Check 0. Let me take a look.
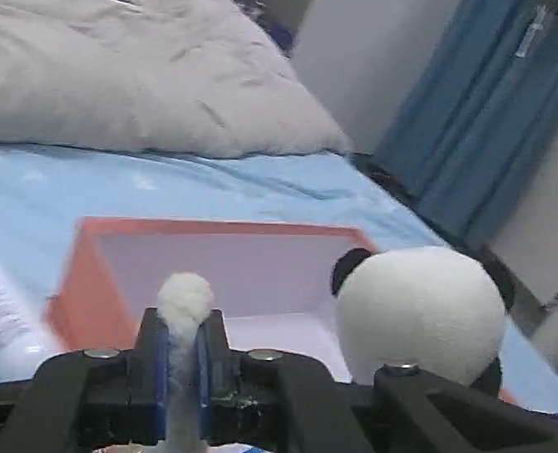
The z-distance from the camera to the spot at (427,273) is 0.187m.
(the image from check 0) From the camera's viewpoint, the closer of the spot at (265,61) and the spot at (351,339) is the spot at (351,339).
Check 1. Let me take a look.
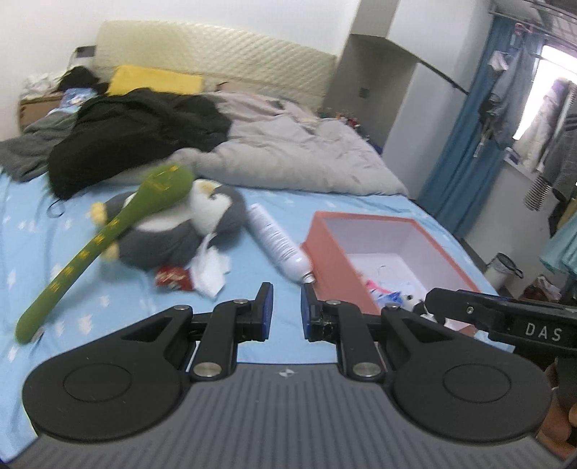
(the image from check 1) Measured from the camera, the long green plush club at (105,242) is 0.360m away.
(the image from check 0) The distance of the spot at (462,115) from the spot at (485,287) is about 2.363m.
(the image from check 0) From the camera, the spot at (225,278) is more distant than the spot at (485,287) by 0.389m.
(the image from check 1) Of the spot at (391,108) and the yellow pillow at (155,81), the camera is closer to the yellow pillow at (155,81).
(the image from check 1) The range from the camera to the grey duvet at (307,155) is 0.854m.
